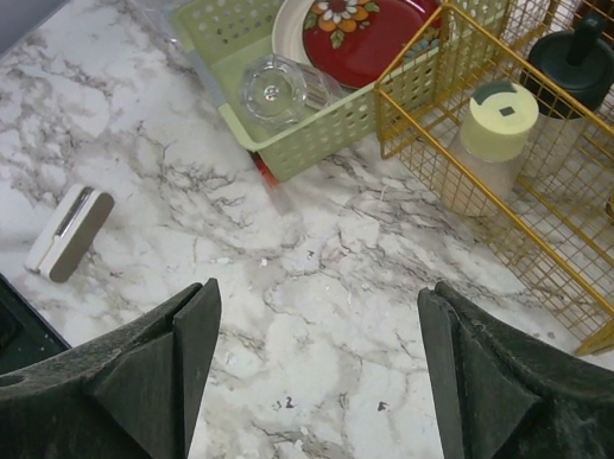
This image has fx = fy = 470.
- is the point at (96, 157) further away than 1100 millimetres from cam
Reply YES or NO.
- NO.
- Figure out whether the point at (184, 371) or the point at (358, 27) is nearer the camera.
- The point at (184, 371).
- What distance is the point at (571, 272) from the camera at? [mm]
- 292 millimetres.
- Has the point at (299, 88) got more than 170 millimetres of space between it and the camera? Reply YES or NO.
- YES.
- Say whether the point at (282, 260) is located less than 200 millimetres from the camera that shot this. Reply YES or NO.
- NO.
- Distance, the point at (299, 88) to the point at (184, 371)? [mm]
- 328 millimetres.
